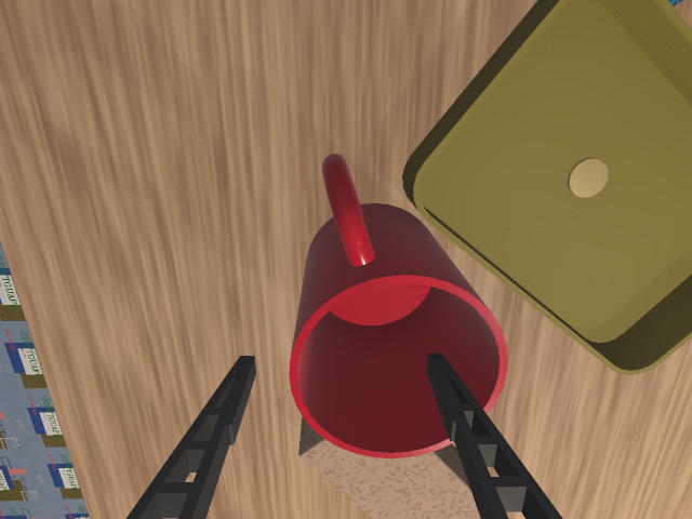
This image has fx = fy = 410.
- Which of the coin at <587, 177> or point <606, 486> is the shorter distance from the camera?
= coin at <587, 177>
- Which is at less depth: point <595, 473> or the box at <394, 480>?
= box at <394, 480>
- Camera distance of the mug at <385, 329> in centimetres? Just the number.
= 24.5
